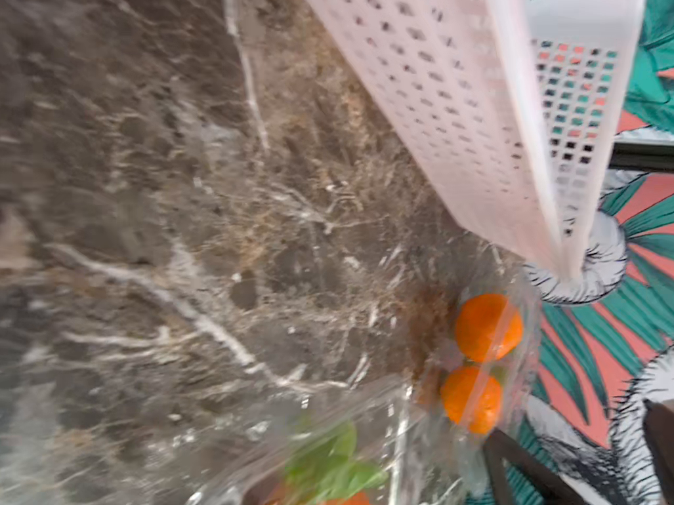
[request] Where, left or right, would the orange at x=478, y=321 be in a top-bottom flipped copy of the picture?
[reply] right
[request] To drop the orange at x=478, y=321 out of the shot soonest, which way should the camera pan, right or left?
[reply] left
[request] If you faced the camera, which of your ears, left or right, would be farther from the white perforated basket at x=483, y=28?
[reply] right
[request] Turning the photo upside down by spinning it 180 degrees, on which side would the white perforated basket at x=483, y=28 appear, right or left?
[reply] left
